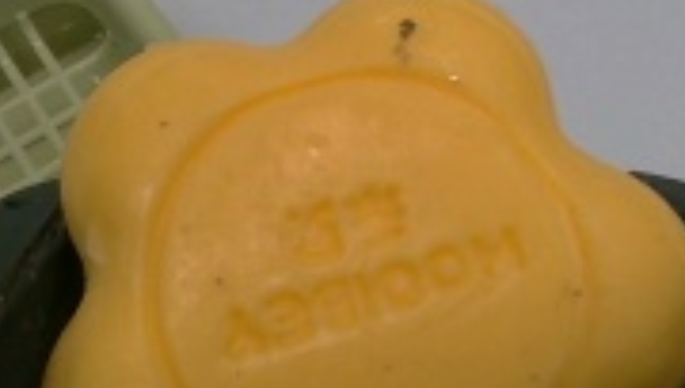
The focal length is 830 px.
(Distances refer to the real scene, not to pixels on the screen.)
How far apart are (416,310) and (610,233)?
0.019m

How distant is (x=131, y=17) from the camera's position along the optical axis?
0.177m

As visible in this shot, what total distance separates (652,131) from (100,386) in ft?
0.593

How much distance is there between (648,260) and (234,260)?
3.5cm

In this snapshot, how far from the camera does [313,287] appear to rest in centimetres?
6.5

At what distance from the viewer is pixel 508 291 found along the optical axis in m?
0.066

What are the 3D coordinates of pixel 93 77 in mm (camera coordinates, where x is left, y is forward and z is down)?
(58, 188, -27)

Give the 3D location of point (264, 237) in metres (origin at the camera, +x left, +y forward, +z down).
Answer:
(0.006, 0.065, 0.003)

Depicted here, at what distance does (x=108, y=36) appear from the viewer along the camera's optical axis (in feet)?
0.615

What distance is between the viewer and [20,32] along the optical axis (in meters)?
0.188

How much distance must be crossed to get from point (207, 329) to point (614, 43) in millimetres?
185

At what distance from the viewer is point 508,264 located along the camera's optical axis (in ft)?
0.219

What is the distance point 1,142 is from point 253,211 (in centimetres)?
13.4

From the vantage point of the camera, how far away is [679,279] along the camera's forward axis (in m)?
0.074

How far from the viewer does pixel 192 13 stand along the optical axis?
8.49 inches

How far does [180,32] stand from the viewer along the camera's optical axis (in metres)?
0.214

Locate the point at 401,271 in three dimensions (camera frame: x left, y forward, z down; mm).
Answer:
(-4, 66, 6)

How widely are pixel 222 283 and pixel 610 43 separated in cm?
18.2
